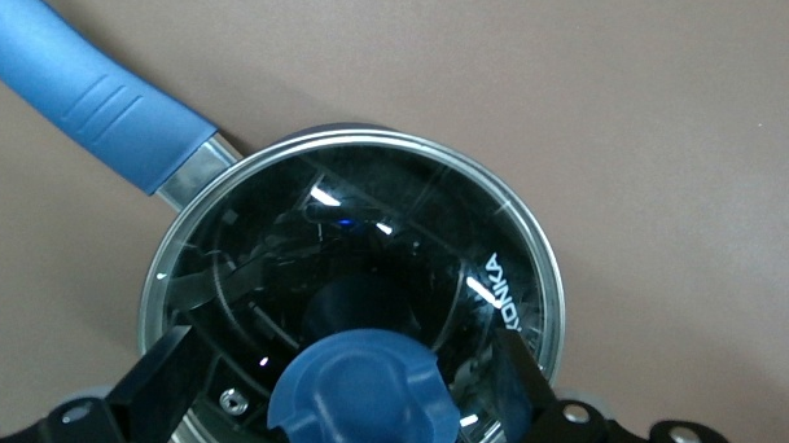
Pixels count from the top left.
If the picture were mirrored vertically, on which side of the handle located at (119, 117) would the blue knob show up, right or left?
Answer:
right
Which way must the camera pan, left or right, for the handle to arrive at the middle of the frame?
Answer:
left
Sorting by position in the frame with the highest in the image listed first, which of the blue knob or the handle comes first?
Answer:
the handle
